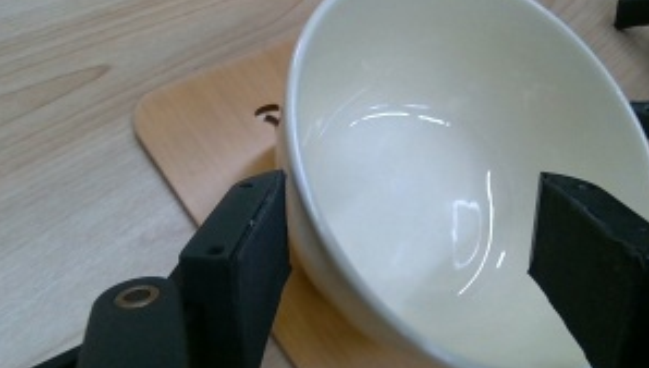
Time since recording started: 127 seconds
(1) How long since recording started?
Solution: 127 seconds
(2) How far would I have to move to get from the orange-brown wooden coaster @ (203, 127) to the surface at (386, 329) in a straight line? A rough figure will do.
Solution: 10 centimeters
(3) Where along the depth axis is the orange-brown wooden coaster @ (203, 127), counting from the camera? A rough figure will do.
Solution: 17 centimeters
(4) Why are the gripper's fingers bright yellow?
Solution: The gripper's fingers are black, not bright yellow.
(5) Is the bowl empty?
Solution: Yes, the bowl is empty.
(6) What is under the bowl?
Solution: A wooden board.
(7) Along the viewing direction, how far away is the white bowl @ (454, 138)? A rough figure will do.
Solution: 18 centimeters
